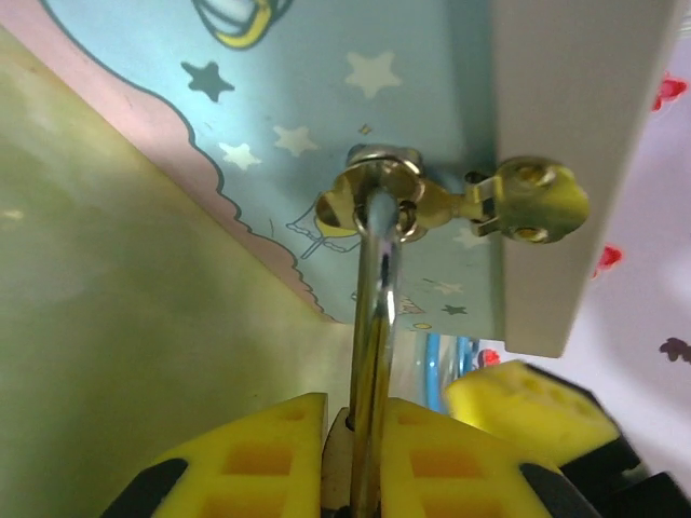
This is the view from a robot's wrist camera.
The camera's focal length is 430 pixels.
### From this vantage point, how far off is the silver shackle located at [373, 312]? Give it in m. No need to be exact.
roughly 0.06 metres

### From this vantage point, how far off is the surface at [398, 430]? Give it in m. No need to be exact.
roughly 0.07 metres

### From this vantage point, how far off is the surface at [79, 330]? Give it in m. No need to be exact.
roughly 0.07 metres

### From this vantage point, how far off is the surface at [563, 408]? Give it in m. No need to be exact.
roughly 0.15 metres

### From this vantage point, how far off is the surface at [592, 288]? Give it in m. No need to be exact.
roughly 0.62 metres

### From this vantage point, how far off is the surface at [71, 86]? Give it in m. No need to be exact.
roughly 0.06 metres

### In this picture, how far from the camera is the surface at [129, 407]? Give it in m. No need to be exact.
roughly 0.07 metres

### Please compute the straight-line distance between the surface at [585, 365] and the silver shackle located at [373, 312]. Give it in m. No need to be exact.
roughly 0.66 metres

